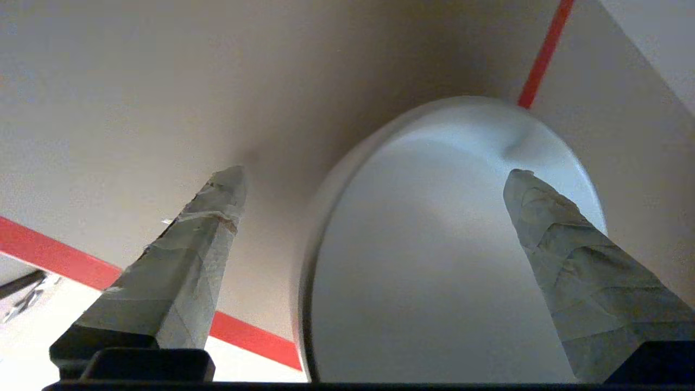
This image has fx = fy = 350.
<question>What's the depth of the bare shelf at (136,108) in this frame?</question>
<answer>The distance between the lens and the bare shelf at (136,108) is 115 millimetres.</answer>
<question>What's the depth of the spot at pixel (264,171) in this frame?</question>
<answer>The distance between the lens and the spot at pixel (264,171) is 131 millimetres.</answer>
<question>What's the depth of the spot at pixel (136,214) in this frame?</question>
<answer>The distance between the lens and the spot at pixel (136,214) is 116 millimetres.</answer>
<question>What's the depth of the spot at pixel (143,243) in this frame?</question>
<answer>The distance between the lens and the spot at pixel (143,243) is 117 millimetres.</answer>
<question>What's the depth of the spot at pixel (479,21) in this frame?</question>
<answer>The distance between the lens and the spot at pixel (479,21) is 171 millimetres.</answer>
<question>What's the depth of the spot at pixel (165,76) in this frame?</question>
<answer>The distance between the lens and the spot at pixel (165,76) is 118 millimetres.</answer>
